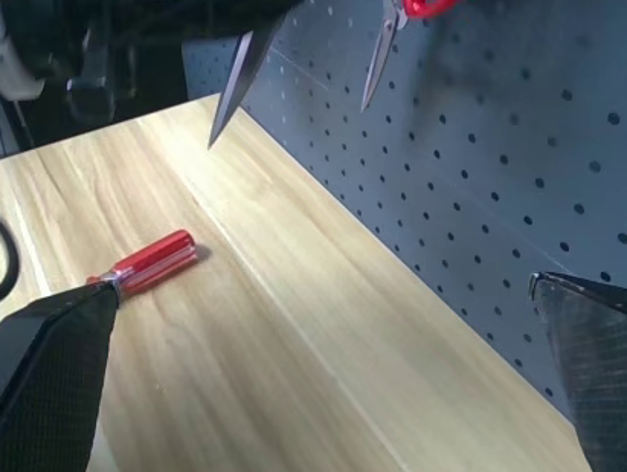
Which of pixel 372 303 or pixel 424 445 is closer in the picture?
pixel 424 445

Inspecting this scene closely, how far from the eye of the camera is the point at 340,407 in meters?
0.355

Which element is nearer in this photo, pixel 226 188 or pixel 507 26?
pixel 507 26

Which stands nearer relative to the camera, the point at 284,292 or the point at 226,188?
the point at 284,292

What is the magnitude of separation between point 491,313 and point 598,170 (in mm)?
128

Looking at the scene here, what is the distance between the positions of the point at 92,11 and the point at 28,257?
0.296 meters

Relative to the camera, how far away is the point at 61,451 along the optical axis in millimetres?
75

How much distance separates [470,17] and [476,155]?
73 mm

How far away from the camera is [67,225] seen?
47.9 centimetres

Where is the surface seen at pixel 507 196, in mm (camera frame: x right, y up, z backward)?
(103, 21, -328)

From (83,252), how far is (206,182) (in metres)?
0.124

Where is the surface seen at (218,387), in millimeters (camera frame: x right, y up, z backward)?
(-58, -93, -363)

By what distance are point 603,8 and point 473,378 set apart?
21.8cm

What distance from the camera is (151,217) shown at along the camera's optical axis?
1.595 ft

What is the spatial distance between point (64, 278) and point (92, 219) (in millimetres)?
70

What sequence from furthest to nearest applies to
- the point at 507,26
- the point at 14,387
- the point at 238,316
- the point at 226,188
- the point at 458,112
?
1. the point at 226,188
2. the point at 238,316
3. the point at 458,112
4. the point at 507,26
5. the point at 14,387

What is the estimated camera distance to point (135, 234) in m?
0.470

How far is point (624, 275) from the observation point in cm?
28.4

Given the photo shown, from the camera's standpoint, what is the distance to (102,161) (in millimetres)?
549

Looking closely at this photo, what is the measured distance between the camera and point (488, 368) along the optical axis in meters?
0.375

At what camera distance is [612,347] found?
3.28 inches

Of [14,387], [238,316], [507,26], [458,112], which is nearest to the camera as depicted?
[14,387]

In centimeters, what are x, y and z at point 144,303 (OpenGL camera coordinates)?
(-12.0, -4.7, -41.6)
